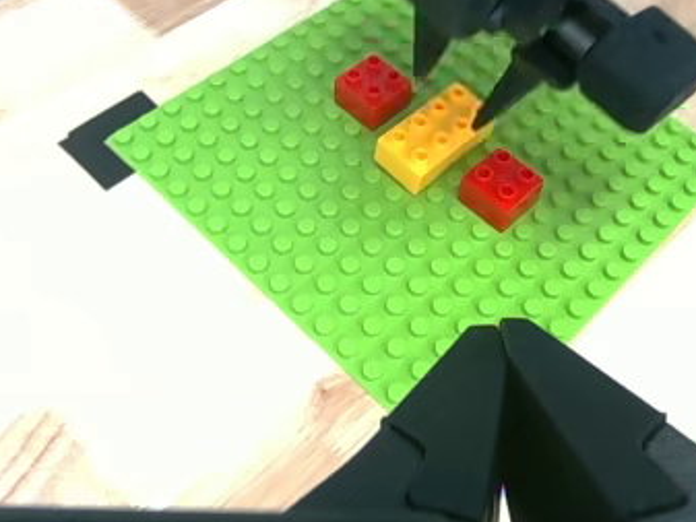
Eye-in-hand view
Operator: In this picture, how far from the camera is the baseplate at [304, 209]?
Robot: Approx. 427 mm
Operator: Okay, the spot at [222, 194] versus the spot at [535, 457]: which one's closer to the camera?
Robot: The spot at [535, 457]
Operator: Calculate the distance from the baseplate at [304, 209] to the spot at [317, 5].
Robot: Approx. 165 mm
Operator: How much deeper does the spot at [267, 370] sit in the image than the spot at [618, 401]?
Robot: Approx. 301 mm
Operator: Along the viewing direction, how far away is the spot at [317, 5]?
Robot: Approx. 518 mm
